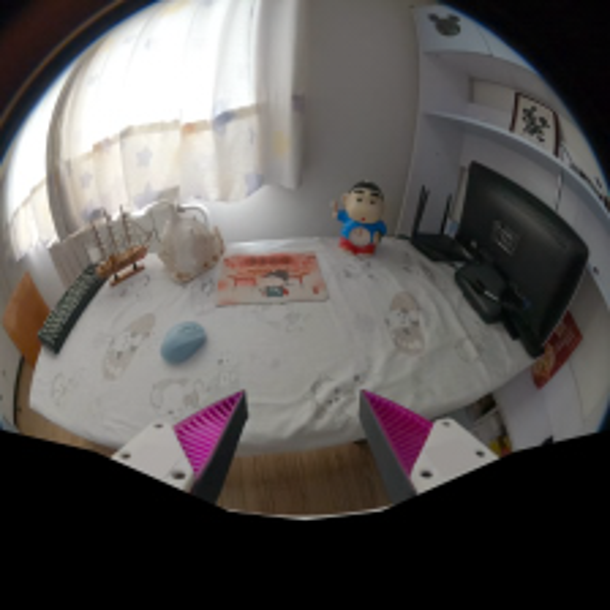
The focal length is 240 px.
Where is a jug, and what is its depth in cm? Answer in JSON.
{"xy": [181, 241], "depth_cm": 51.3}
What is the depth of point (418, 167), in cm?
78.2
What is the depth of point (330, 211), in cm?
89.3
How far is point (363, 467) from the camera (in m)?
0.923
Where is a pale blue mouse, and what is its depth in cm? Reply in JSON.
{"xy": [186, 344], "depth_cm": 39.6}
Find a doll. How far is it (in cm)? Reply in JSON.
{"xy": [363, 216], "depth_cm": 59.2}
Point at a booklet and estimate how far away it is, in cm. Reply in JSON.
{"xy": [270, 276], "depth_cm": 59.5}
